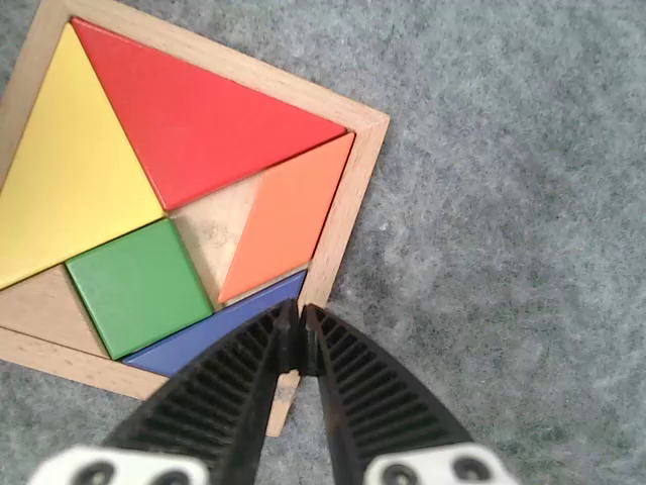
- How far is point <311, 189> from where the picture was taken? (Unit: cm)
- 16.0 cm
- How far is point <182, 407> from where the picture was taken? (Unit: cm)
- 8.8 cm
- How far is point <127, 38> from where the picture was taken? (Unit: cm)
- 15.0 cm
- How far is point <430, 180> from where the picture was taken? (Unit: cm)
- 17.5 cm
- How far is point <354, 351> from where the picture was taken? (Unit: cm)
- 10.9 cm
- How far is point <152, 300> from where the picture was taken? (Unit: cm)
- 15.1 cm
